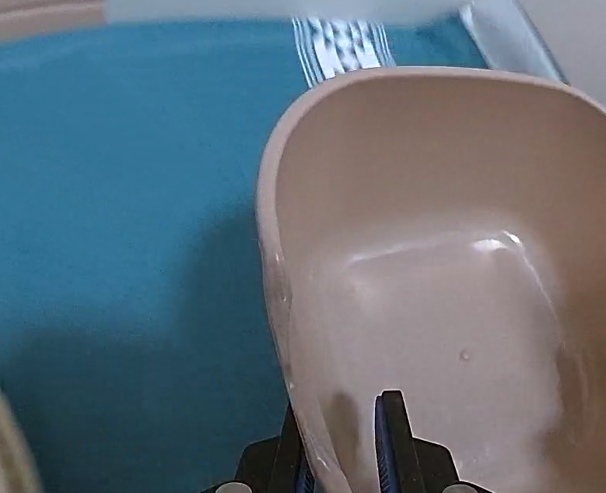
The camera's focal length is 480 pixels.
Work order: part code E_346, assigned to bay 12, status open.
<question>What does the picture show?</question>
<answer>A robot gripper's two dark fingers straddle the rim of an empty beige plastic container on a teal cloth.</answer>
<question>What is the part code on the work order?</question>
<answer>The part code is E_346.</answer>
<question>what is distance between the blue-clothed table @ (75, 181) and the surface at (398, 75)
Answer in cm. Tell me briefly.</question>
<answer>15.4 centimeters or so.</answer>
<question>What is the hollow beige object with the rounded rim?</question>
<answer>A plastic basin or container</answer>
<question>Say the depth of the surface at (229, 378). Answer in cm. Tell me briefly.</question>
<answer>Roughly 18.2 centimeters.</answer>
